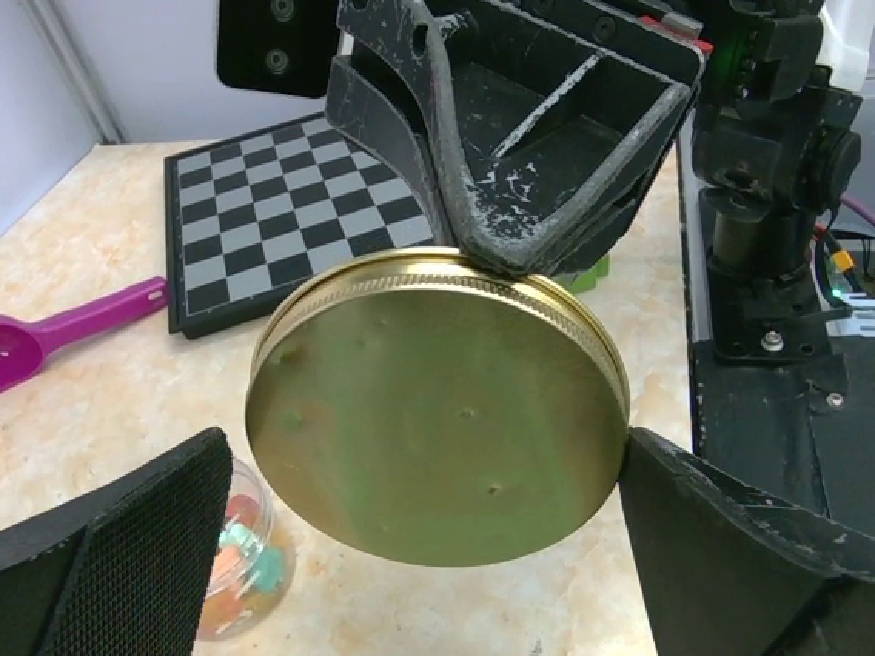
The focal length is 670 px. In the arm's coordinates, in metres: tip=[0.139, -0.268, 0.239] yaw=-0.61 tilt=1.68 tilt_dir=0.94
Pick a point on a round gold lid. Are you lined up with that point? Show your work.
Round gold lid: at (442, 396)
Going straight down, the gripper lands at: (423, 445)
Error right in the picture ≈ 0.007 m
Error up in the picture ≈ -0.005 m (measured in the arm's xy plane; from this camera angle, the point appears above the landing spot)
Picture right, in the arm's axes = (cos(yaw), sin(yaw)) = (cos(-0.61), sin(-0.61)) = (0.820, -0.573)
Picture up, in the arm's axes = (-sin(yaw), cos(yaw)) = (0.573, 0.820)
Move = error right × picture right + error up × picture up = 0.007 × (0.820, -0.573) + (-0.005) × (0.573, 0.820) = (0.003, -0.008) m
New position = tip + move = (0.139, -0.268) + (0.003, -0.008) = (0.142, -0.276) m
Length of the move = √(0.003² + (-0.008)²) = 0.009 m
Lined up (within 0.02 m)? 0.009 < 0.02, so yes
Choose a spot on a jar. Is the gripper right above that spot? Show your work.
Jar: at (251, 573)
Going straight down, the gripper lands at: (423, 445)
Error right in the picture ≈ -0.131 m
Error up in the picture ≈ 0.081 m (measured in the arm's xy plane; from this camera angle, the point appears below the landing spot)
Picture right, in the arm's axes = (cos(yaw), sin(yaw)) = (cos(-0.61), sin(-0.61)) = (0.820, -0.573)
Picture up, in the arm's axes = (-sin(yaw), cos(yaw)) = (0.573, 0.820)
Move = error right × picture right + error up × picture up = -0.131 × (0.820, -0.573) + 0.081 × (0.573, 0.820) = (-0.061, 0.141) m
New position = tip + move = (0.139, -0.268) + (-0.061, 0.141) = (0.078, -0.127) m
Length of the move = √((-0.061)² + 0.141²) = 0.154 m
Lined up (within 0.02 m)? 0.154 ≥ 0.02, so no
